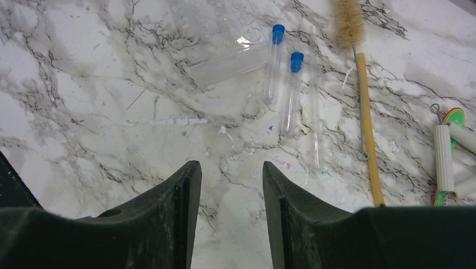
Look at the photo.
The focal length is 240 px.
Which one, the tube @ (278,28) or the brush @ (349,17), is closer to the gripper's fingertips?
tube
Please say whether the white cylinder @ (445,181) appears left or right of the brush @ (349,17) in the photo.
right
To reach the brush @ (349,17) in this image, which way should the white cylinder @ (445,181) go vertically?
up
